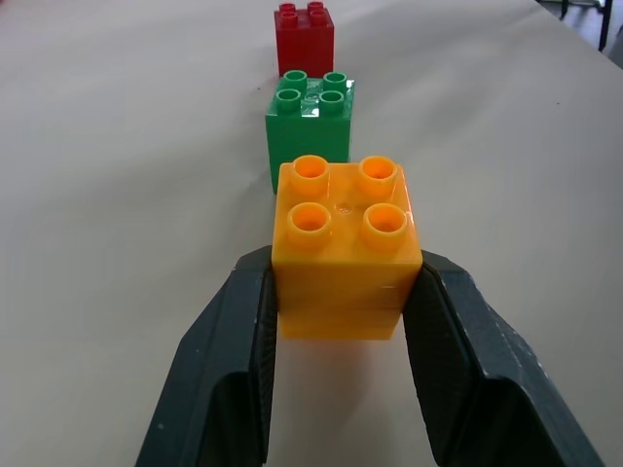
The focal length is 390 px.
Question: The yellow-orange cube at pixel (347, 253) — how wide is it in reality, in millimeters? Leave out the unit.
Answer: 32

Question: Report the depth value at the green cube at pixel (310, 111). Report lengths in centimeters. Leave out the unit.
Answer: 14.5

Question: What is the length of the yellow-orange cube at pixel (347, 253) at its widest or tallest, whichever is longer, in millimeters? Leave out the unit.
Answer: 47

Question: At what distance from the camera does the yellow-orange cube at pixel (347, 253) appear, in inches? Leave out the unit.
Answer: 3.3

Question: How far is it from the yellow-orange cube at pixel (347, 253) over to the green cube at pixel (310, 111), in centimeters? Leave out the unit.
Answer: 8.1

